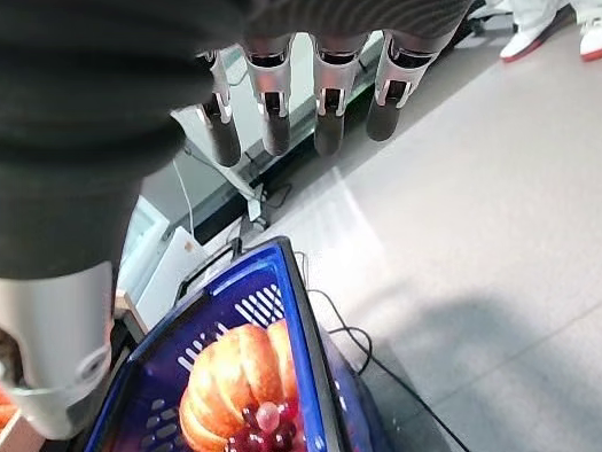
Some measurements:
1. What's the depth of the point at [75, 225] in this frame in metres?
0.058 meters.
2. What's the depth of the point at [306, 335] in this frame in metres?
0.300 meters.
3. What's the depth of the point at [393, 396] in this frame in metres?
0.615 meters.
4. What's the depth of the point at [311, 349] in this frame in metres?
0.285 meters.
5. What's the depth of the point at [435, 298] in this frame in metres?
0.720 meters.
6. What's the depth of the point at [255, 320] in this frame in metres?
0.572 meters.
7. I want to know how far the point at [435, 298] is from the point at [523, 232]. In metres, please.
0.214 meters.
